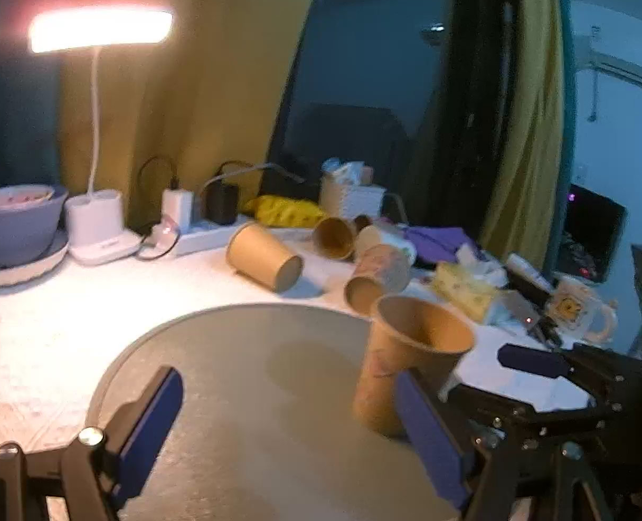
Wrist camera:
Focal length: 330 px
the spot at pixel x=211, y=19 z distance from camera:
38 cm
nearest pick (the spot at pixel x=171, y=329, the spot at pixel x=170, y=61):
the spot at pixel x=171, y=329
estimated depth of the spot at pixel x=127, y=278:
34 cm
sensor-to-spot at pixel x=527, y=355 distance:
20 cm
